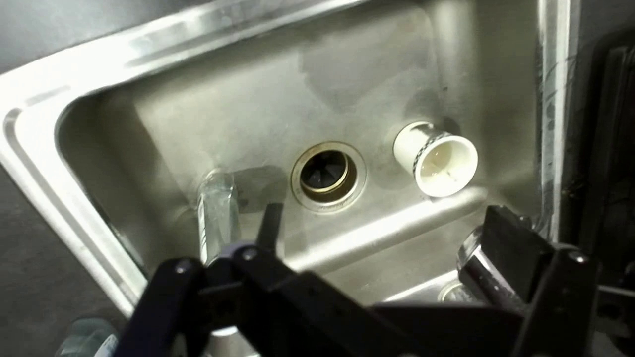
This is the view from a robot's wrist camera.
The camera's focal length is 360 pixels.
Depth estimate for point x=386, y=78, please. 49.3 centimetres
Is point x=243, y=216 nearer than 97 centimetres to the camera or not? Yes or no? yes
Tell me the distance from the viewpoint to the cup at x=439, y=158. 49.1 centimetres
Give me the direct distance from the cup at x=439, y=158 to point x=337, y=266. 22.0 centimetres
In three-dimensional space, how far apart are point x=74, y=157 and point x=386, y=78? 37.1 centimetres
